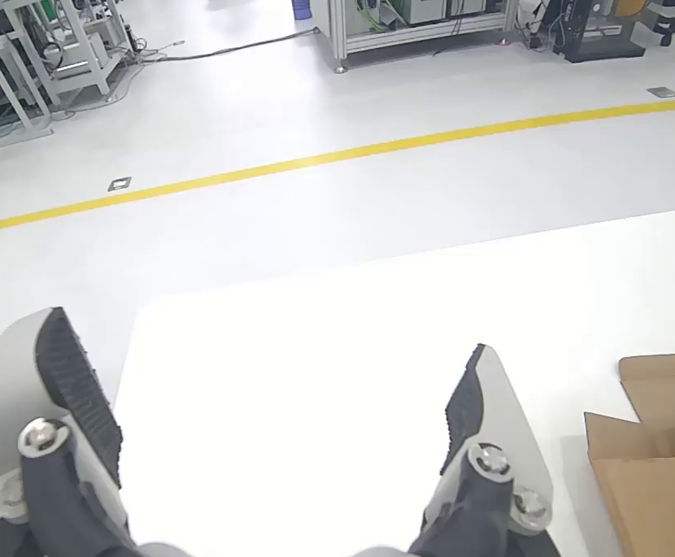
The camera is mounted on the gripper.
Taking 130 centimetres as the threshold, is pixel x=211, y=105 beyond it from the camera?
Yes
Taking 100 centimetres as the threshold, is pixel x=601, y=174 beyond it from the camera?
Yes
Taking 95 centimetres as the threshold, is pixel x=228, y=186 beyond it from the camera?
Yes
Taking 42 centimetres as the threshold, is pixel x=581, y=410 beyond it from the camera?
No
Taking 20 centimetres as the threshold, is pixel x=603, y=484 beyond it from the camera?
Yes
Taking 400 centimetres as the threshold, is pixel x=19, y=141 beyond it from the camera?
No
